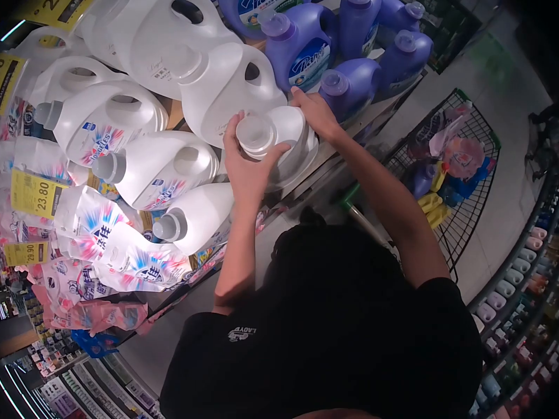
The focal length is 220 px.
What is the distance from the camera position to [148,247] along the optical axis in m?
0.467

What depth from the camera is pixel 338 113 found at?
0.460 metres

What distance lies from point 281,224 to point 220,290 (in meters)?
1.043

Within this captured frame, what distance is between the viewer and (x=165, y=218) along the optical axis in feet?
1.246

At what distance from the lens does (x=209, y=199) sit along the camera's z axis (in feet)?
1.481

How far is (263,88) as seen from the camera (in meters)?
0.426

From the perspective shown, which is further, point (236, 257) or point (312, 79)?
point (312, 79)

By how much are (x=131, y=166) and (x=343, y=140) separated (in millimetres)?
416

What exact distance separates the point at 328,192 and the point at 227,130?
120.3 centimetres

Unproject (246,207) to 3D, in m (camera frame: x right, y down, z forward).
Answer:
(-0.056, -0.003, 0.366)

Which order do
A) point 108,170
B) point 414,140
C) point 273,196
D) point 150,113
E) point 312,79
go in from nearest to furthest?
point 108,170, point 150,113, point 312,79, point 273,196, point 414,140

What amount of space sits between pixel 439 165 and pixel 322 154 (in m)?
0.577

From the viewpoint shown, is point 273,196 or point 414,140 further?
point 414,140

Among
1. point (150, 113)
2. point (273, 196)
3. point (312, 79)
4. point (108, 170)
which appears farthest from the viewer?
point (273, 196)

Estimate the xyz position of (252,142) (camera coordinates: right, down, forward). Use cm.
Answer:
(-4.2, -10.7, 33.1)

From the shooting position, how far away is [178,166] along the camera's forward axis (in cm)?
47.8

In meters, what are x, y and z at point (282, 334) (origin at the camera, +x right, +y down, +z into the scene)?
(0.040, 1.012, 1.539)

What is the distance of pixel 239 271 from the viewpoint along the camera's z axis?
39.9cm

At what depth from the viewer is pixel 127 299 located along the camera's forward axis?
29.33 inches

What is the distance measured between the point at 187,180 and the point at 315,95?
1.159 ft

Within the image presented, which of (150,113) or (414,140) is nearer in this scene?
(150,113)

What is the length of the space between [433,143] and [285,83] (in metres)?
0.569

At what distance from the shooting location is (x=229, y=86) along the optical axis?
1.034 feet
